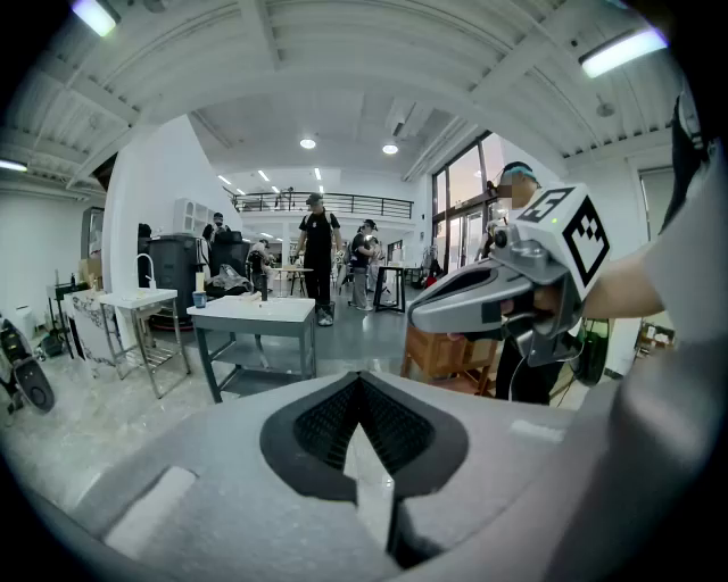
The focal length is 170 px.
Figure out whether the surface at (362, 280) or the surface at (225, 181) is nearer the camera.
surface at (362, 280)
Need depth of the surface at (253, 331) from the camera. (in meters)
0.79
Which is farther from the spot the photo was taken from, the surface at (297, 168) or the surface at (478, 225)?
surface at (297, 168)
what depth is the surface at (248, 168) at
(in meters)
5.17
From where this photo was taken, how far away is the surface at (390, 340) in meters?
1.95
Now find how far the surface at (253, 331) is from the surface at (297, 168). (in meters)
7.18
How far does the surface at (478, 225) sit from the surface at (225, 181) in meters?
9.55
